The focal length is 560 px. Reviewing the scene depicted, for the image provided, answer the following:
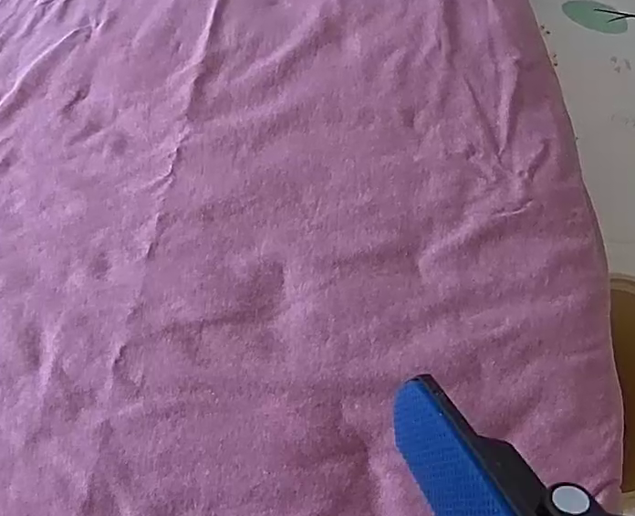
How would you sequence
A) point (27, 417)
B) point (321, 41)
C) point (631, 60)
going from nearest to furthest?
point (27, 417) → point (321, 41) → point (631, 60)

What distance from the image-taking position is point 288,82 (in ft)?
1.738

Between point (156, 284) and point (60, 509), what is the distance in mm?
194

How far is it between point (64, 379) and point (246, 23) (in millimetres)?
416

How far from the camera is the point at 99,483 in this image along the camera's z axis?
35.9 cm

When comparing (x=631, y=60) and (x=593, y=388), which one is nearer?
(x=593, y=388)

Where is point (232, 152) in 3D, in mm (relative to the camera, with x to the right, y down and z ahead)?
(-76, -94, 495)

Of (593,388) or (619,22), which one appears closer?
(593,388)

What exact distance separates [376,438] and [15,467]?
272 millimetres

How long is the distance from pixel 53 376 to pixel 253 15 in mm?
432

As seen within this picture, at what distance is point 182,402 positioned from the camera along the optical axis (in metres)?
0.389

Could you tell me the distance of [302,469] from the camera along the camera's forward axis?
364mm

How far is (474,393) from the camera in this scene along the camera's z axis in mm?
388

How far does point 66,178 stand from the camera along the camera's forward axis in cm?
49.8

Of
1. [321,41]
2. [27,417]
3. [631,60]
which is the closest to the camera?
[27,417]

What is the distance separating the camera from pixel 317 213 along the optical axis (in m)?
0.461

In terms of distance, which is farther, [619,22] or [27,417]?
[619,22]

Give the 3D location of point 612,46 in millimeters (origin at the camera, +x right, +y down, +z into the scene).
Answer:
(811, -518, 1255)

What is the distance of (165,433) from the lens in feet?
1.240

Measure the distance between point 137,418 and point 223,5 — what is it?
1.514ft

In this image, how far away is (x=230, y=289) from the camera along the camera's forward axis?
0.433 metres

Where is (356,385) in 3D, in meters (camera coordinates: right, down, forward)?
(0.030, 0.090, 0.392)

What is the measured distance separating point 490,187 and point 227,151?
0.775 ft
